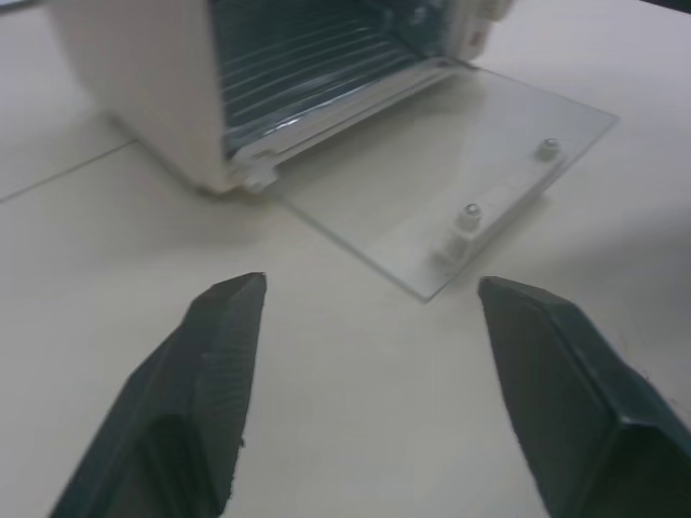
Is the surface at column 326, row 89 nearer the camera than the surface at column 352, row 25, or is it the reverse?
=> the surface at column 326, row 89
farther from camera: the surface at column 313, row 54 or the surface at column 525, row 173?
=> the surface at column 313, row 54
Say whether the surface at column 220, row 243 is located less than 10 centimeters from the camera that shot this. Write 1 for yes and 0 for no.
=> 0
